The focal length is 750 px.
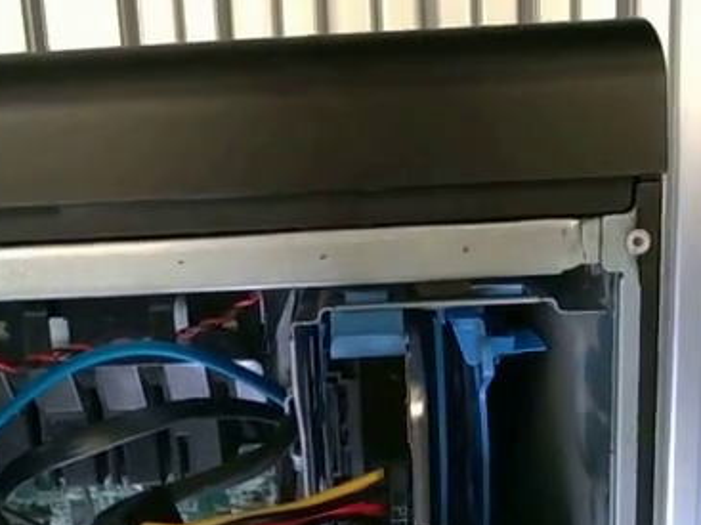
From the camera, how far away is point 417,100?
0.142 meters

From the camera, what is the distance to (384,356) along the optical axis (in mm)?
165

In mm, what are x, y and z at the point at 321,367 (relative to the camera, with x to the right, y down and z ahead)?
(-7, 24, 169)

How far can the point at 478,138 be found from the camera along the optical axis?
14.3 centimetres

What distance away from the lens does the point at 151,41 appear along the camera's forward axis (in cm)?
30.7

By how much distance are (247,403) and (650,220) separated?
119 mm

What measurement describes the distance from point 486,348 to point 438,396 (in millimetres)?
25

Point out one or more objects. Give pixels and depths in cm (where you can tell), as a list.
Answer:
- red-yellow power cable (274, 520)
- disk (419, 441): 17.5 cm

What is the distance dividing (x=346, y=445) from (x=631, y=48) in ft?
0.338

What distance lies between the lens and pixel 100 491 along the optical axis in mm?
316

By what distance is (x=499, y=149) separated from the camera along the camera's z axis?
143 millimetres

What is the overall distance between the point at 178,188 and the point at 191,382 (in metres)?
0.095

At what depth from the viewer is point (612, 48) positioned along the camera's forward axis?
0.143m

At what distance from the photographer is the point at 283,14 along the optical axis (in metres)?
0.305

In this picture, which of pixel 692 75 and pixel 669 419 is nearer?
pixel 692 75

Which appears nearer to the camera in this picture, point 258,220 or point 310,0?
point 258,220

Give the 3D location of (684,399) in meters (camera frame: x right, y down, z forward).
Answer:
(0.147, 0.061, 0.332)

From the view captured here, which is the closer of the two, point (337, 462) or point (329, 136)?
point (329, 136)
